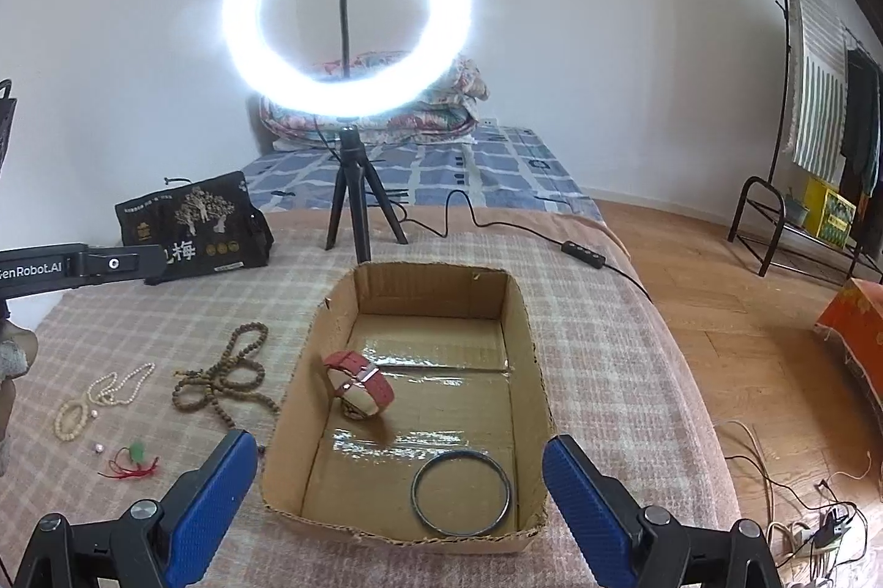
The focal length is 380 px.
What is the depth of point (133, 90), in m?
0.577
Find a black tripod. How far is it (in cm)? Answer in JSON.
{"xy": [354, 162], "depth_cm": 42.8}
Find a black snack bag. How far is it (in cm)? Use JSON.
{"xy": [208, 226], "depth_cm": 48.4}
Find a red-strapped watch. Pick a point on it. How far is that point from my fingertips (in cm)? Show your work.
Where the fingertips would meet: pixel (399, 430), depth ~ 12.9 cm
Red-strapped watch: pixel (350, 364), depth ~ 28.8 cm
Forward = object depth - fingertip depth = 28.8 - 12.9 = 15.9 cm
Right of the fingertips ~ -3.6 cm
Down from the fingertips ~ -0.8 cm
Distance = sqrt(forward**2 + right**2 + down**2) = sqrt(15.9**2 + (-3.6)**2 + (-0.8)**2) = 16.3 cm
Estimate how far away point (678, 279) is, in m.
1.044
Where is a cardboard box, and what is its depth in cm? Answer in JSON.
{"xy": [446, 330], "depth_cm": 38.3}
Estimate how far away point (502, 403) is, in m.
0.311
